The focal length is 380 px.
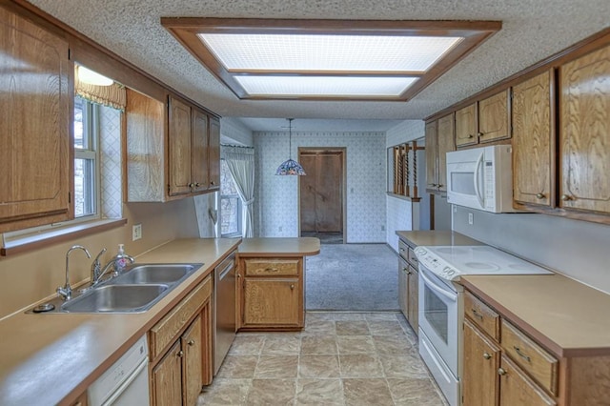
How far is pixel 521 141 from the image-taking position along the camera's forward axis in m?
2.31

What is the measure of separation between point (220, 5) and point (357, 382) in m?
2.54

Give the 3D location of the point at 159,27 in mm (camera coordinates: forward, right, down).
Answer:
(1653, -637, -770)

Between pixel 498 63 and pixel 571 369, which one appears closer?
pixel 571 369

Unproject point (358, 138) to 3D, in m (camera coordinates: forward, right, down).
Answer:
(8.17, 1.17, -1.39)

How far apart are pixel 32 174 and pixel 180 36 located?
0.85 metres

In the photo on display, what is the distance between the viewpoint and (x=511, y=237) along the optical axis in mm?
2861

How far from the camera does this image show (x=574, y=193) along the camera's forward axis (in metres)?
1.85

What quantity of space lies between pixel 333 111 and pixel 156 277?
214 centimetres

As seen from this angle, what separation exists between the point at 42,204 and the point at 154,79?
4.32 feet

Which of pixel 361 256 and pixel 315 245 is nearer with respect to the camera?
pixel 315 245

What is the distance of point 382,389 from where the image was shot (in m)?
2.66

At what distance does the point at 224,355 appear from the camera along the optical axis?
2994 mm

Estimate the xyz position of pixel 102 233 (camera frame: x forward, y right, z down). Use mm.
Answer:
(2361, -1267, 194)

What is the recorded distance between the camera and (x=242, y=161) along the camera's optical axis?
276 inches

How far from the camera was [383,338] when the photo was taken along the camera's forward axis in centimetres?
348

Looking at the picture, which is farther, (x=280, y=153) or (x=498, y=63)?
(x=280, y=153)

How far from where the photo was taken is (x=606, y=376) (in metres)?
1.41

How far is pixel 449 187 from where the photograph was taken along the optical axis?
3.17 m

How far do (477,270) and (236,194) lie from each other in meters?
5.21

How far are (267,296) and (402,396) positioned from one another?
4.77 ft

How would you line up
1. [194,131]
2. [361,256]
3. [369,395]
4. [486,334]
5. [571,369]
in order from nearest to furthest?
[571,369] < [486,334] < [369,395] < [194,131] < [361,256]

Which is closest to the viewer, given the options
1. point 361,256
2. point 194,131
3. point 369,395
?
point 369,395
